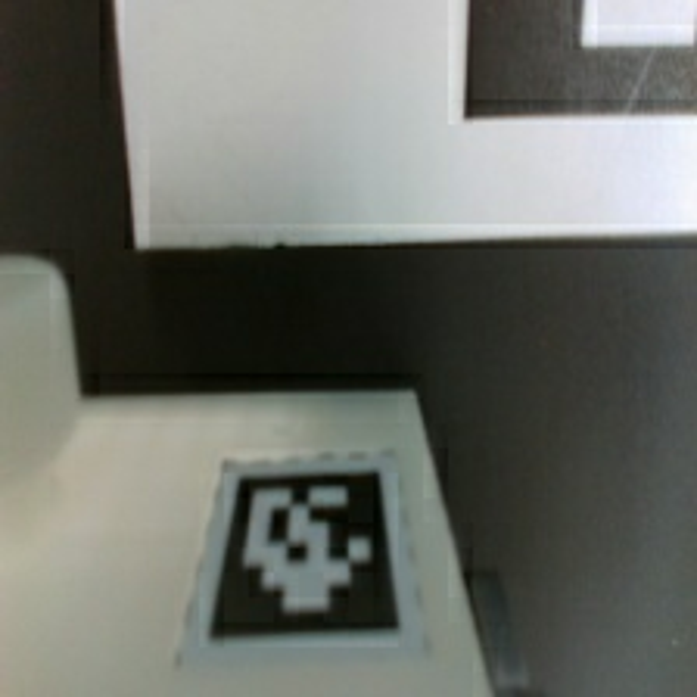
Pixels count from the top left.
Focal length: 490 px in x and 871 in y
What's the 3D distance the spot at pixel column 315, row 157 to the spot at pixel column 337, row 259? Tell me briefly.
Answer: Approximately 1.0 centimeters.
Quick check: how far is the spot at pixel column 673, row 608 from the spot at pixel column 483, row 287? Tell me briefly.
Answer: My estimate is 5.6 centimeters.
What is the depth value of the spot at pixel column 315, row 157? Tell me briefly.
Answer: Estimated at 7.9 centimeters.
